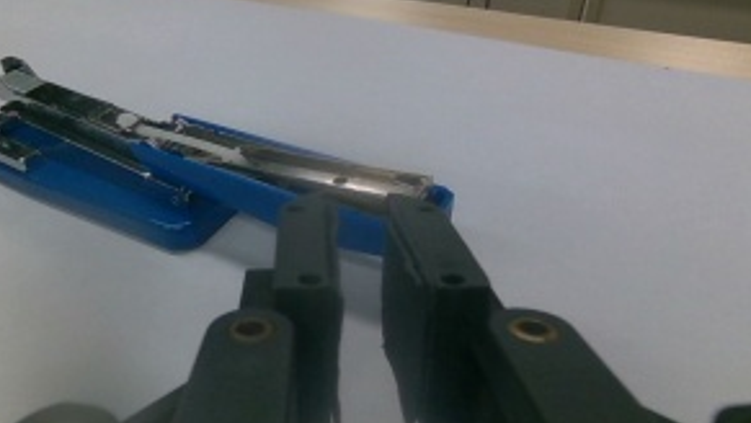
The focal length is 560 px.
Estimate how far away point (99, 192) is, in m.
0.216
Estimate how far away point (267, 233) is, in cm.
20.6
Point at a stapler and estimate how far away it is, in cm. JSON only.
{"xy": [156, 176], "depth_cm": 20.5}
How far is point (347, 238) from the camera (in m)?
0.165
